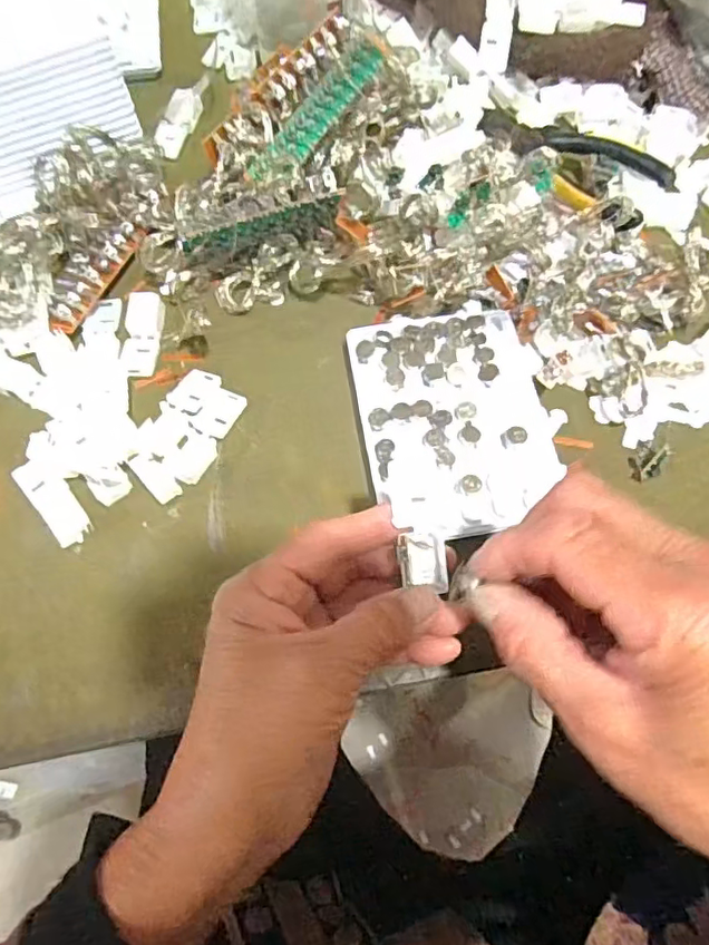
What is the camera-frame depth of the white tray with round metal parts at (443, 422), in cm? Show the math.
Edges: (427, 316), (482, 536)
Actual size parallel to the image plane ~ 12.3 cm
Size in the image = sqrt((482 - 427)**2 + (536 - 316)**2) = 227 px
Focal length ~ 650 px
Distance = focal length * actual size / size in the image = 650 * 12.3 / 227 = 35.2 cm
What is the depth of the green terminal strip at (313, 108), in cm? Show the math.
Edges: (376, 45), (260, 182)
Actual size parallel to the image plane ~ 11.0 cm
Size in the image = sqrt((376 - 260)**2 + (182 - 45)**2) = 180 px
Distance = focal length * actual size / size in the image = 650 * 11.0 / 180 = 39.7 cm
